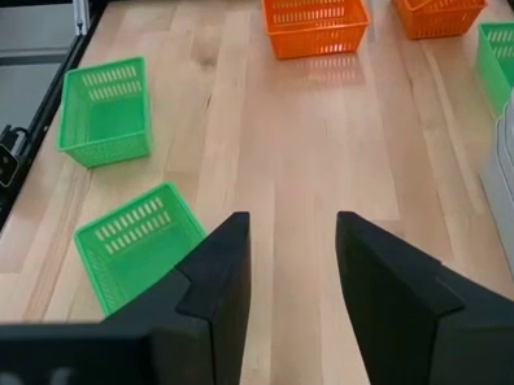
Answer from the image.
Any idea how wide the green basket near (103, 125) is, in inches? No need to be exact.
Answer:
roughly 5 inches
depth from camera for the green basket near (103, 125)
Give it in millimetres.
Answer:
roughly 604 millimetres
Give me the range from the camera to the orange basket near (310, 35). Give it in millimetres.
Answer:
roughly 628 millimetres
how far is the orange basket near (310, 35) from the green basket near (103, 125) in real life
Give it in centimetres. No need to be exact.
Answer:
roughly 33 centimetres
